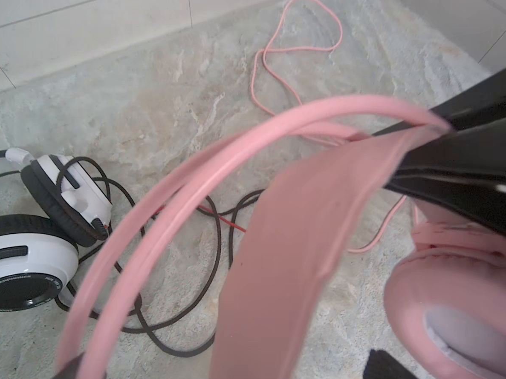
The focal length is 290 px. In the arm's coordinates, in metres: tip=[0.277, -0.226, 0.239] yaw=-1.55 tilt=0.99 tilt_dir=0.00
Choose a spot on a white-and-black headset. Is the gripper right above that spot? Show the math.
White-and-black headset: at (13, 261)
Where the gripper would land: (223, 373)
Gap right in the image ≈ -0.183 m
Gap up in the image ≈ 0.080 m
Image right, in the arm's axes = (cos(yaw), sin(yaw)) = (cos(-1.55), sin(-1.55)) = (0.021, -1.000)
Image up, in the arm's axes = (-sin(yaw), cos(yaw)) = (1.000, 0.021)
Move = gap right * image right + gap up * image up = -0.183 * (0.021, -1.000) + 0.080 * (1.000, 0.021) = (0.076, 0.185) m
Target = tip + move = (0.277, -0.226) + (0.076, 0.185) = (0.353, -0.041) m
Distance to move = sqrt(0.076^2 + 0.185^2) = 0.200 m
Lined up (within 0.02 m)? 0.200 >= 0.02, so no
